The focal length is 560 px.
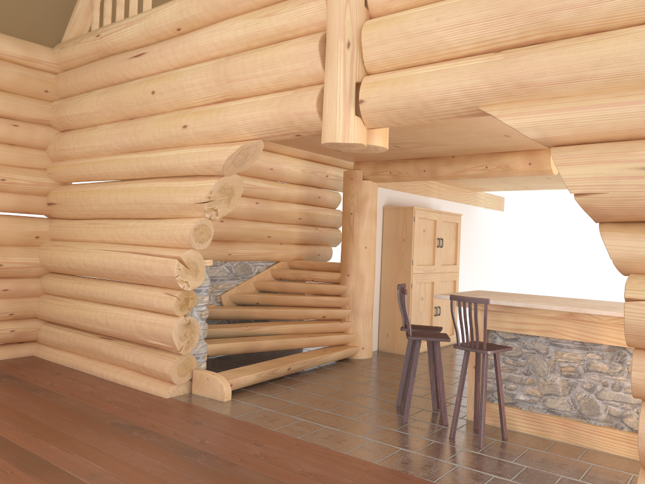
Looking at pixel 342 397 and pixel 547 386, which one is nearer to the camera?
pixel 547 386

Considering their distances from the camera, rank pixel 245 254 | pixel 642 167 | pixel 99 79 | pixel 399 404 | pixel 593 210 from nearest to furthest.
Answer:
pixel 642 167 < pixel 593 210 < pixel 399 404 < pixel 99 79 < pixel 245 254

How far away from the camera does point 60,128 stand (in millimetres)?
7978

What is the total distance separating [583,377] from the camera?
16.9 feet

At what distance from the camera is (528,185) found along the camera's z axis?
428 inches

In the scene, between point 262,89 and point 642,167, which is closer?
point 642,167

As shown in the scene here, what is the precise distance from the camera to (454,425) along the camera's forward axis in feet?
16.9

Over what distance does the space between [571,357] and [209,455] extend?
11.0 feet

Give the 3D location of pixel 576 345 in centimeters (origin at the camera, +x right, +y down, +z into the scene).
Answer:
(235, 95, 517)

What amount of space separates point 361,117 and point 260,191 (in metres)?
4.20

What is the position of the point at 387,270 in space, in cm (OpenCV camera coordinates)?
(107, 48, 928)

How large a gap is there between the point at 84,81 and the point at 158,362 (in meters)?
3.99

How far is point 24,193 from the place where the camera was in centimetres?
781

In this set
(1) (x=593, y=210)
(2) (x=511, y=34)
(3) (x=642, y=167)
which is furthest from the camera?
(2) (x=511, y=34)

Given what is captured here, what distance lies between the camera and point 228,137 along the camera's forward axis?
226 inches

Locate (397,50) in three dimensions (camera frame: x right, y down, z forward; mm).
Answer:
(603, -1531, 4473)

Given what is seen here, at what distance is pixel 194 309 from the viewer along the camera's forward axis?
21.0 feet

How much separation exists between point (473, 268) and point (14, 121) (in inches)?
364

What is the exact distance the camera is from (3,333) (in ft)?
24.9

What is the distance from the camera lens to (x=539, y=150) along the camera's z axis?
7005 millimetres

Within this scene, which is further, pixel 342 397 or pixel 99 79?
pixel 99 79

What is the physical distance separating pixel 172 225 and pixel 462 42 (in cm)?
370

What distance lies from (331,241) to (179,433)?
18.7 ft
